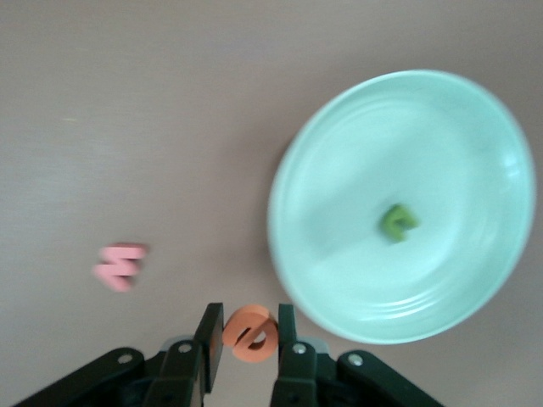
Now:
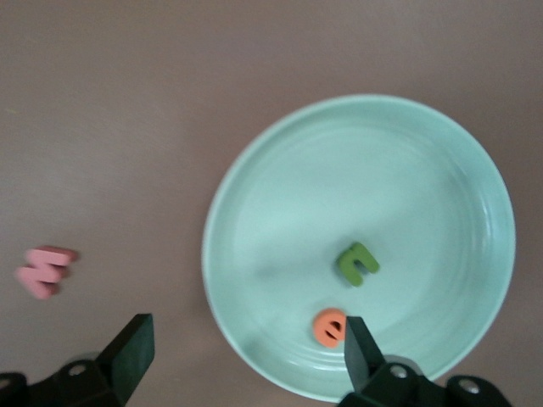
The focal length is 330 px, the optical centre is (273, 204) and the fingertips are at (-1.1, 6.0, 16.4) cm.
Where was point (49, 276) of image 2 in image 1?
[124, 270]
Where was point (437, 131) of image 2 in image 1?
[458, 97]
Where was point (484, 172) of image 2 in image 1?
[501, 129]
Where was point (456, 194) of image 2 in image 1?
[476, 151]
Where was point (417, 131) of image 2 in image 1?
[440, 99]
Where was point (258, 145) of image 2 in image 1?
[313, 127]
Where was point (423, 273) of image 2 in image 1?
[454, 223]
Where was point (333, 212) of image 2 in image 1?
[374, 180]
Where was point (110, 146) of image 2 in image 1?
[165, 145]
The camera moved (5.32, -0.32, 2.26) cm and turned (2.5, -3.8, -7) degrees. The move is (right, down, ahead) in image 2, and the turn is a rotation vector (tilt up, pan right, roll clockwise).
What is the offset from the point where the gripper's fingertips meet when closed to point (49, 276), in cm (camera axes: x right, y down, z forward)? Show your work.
In image 1: (124, 270)
Lens distortion: small
With the camera's turn undone = (124, 270) rotated by (-2.5, 3.8, 7) degrees = (141, 266)
Shift in x = 141 − 49 = 92 px
Pixels from centre = 141 − 273 = -132 px
Depth = (focal length × move right − pixels from centre × move ahead) ÷ shift = (330 × 5.32 − (-132) × 2.26) ÷ 92 = (1755.6 − (-298.32)) ÷ 92 = 2053.92 ÷ 92 = 22.3 cm
Right of the camera ≈ -15.3 cm
Down from the camera ≈ 4.9 cm
Offset = (right, down, depth) − fingertips = (-15.3, 4.9, 22.3) − (-1.1, 6.0, 16.4) = (-14.2, -1.1, 5.9) cm
Between the fingers? no
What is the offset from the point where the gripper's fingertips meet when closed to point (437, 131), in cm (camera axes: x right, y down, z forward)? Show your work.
In image 1: (458, 97)
Lens distortion: small
With the camera's turn undone = (458, 97) rotated by (-2.5, 3.8, 7) degrees = (497, 134)
Shift in x = 497 − 437 = 60 px
Pixels from centre = 497 − 273 = 224 px
Depth = (focal length × move right − pixels from centre × move ahead) ÷ shift = (330 × 5.32 − 224 × 2.26) ÷ 60 = (1755.6 − 506.24) ÷ 60 = 1249.36 ÷ 60 = 20.8 cm
Right of the camera = (x − centre x) × depth ÷ focal length = (437 − 273) × 20.8 ÷ 330 = 10.3 cm
Down from the camera = (y − centre y) × depth ÷ focal length = (131 − 204) × 20.8 ÷ 330 = -4.6 cm
Offset = (right, down, depth) − fingertips = (10.3, -4.6, 20.8) − (-1.1, 6.0, 16.4) = (11.4, -10.6, 4.4) cm
Between the fingers? no
